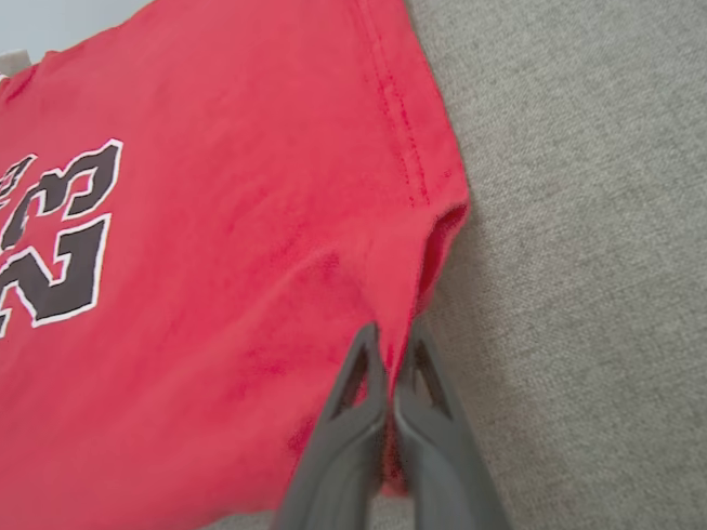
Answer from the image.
[request] Estimate depth: the spot at (x=186, y=204).
[reply] Roughly 20.8 centimetres.
[request] How far apart are the spot at (x=186, y=204) and the spot at (x=698, y=524) in real space, point to point?
[reply] Roughly 18.8 centimetres.
[request] Which one is farther, camera-wise: the spot at (x=471, y=8) or the spot at (x=574, y=418)?
[reply] The spot at (x=471, y=8).
[request] Find the distance between the spot at (x=698, y=524) and the camera.
[reply] Roughly 9.1 centimetres.
[request] Is the spot at (x=190, y=29) nearer the camera than the spot at (x=290, y=172) is?
[reply] No.
[request] does the camera sit more than 11 centimetres from the spot at (x=559, y=36)
[reply] Yes.
[request] Can you measure the spot at (x=559, y=36) to the spot at (x=574, y=418)?
[reply] Roughly 11.4 centimetres.
[request] What is the true 3D distance from the spot at (x=290, y=172) to the spot at (x=471, y=8)?
[reply] Roughly 8.2 centimetres.
